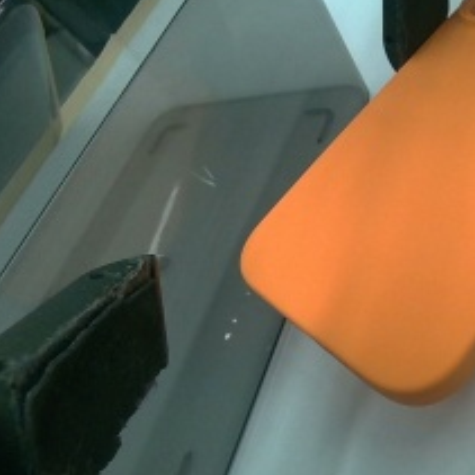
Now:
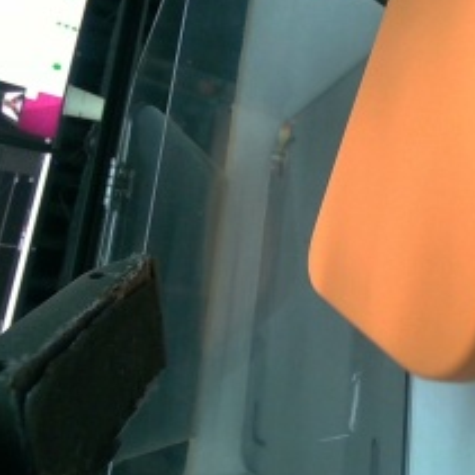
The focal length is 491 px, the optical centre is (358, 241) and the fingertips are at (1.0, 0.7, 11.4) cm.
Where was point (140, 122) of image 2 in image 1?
[12, 14]
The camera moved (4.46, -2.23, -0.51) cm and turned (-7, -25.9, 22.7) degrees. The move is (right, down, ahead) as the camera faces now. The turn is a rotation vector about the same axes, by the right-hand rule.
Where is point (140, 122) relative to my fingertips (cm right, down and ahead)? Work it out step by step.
Match in image 1: (12, 14)
Lens distortion: small
With the camera's turn undone = (12, 14) rotated by (7, 25.9, -22.7) degrees = (208, 84)
Shift in x = 208 - 140 = 68 px
Pixels from centre = 208 - 358 = -150 px
Depth = (focal length × move right - pixels from centre × move ahead) / shift = (491 × 4.46 - (-150) × (-0.51)) / 68 = (2189.86 - 76.5) / 68 = 2113.36 / 68 = 31.1 cm
Right of the camera = (x - centre x) × depth / focal length = (140 - 358) × 31.1 / 491 = -13.8 cm
Down from the camera = (y - centre y) × depth / focal length = (122 - 241) × 31.1 / 491 = -7.5 cm
From the fingertips = (right, down, depth) - fingertips = (-13.8, -7.5, 31.1) - (1.0, 0.7, 11.4) = (-14.8, -8.2, 19.7) cm
Between the fingers? no
